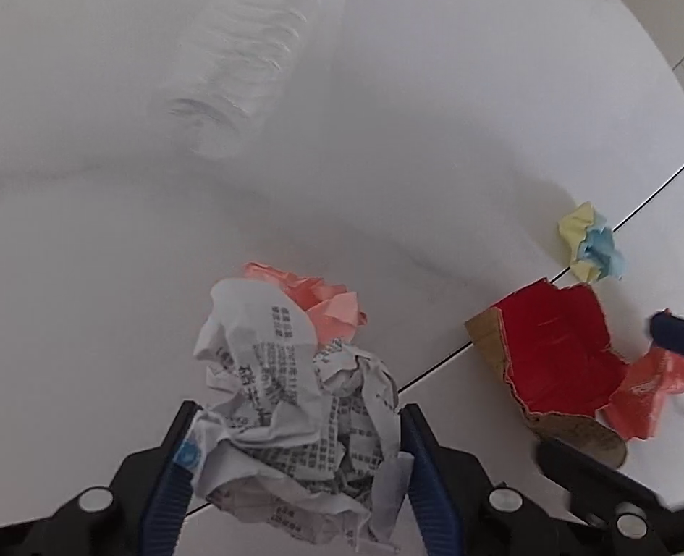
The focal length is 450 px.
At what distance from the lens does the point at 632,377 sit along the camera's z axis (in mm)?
203

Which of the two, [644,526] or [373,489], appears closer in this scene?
[644,526]

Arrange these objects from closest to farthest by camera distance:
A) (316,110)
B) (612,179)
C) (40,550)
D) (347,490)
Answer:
(40,550) → (347,490) → (316,110) → (612,179)

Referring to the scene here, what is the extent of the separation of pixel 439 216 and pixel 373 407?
0.14 m

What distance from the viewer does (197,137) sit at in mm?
214

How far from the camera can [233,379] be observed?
0.11 m

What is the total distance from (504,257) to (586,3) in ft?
1.21

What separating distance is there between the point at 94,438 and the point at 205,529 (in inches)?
2.41

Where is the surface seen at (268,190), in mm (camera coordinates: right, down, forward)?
(-35, -43, 212)

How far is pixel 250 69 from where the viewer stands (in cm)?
18.2

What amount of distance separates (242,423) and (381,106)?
0.661 ft

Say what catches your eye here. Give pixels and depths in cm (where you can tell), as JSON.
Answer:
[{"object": "clear plastic bottle", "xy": [249, 48]}, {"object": "crumpled pink paper", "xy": [321, 298], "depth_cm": 17.8}, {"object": "white round table", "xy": [17, 273], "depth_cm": 17.5}, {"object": "crumpled printed paper ball", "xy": [300, 418], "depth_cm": 9.9}]

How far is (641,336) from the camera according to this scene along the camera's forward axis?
0.23 m

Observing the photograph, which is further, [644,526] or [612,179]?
[612,179]

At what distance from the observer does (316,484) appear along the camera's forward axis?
9.2 centimetres

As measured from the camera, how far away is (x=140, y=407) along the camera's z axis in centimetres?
16.7

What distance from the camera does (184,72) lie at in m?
0.17

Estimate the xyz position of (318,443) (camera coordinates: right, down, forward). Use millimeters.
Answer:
(-5, 38, 97)
